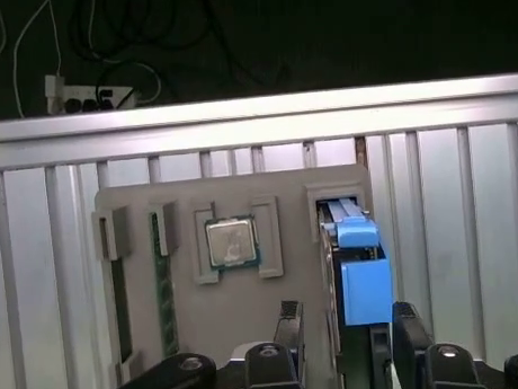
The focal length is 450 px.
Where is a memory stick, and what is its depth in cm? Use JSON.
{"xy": [161, 277], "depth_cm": 31.6}
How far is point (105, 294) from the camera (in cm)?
32.8
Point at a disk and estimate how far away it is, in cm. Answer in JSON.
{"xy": [359, 277], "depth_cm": 18.4}
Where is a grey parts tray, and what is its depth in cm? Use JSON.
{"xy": [291, 193], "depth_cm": 33.3}
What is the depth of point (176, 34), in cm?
116.2
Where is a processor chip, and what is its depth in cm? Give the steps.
Location: (231, 241)
Edge pixels: (207, 246), (256, 238)
Size in pixels = √((256 - 207)² + (246 - 238)²) = 50 px
Real size ≈ 3.6 cm
Depth = focal length × real size / size in pixels = 450 × 3.6 / 50 = 32.4 cm
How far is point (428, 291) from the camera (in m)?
0.346
